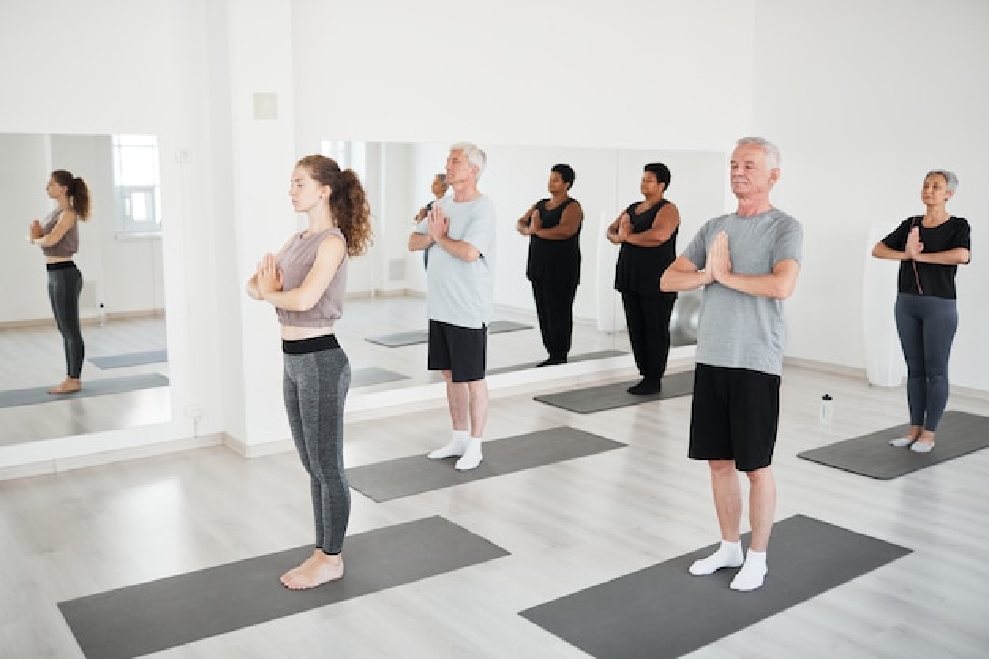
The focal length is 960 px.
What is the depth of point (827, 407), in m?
5.395
